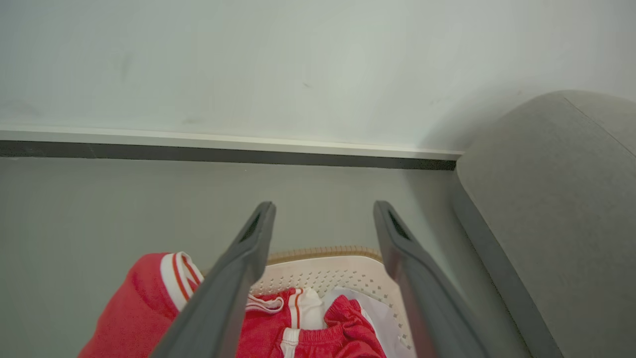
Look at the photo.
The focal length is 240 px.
> The red clothing seen at column 134, row 318 or the surface at column 412, row 107, which one's closer? Tell me briefly.
Going with the red clothing seen at column 134, row 318.
> Does the surface at column 69, row 296 lie farther from the camera than the surface at column 490, row 221?
no
> Is the camera more than 200 millimeters away from the surface at column 115, row 154?
yes
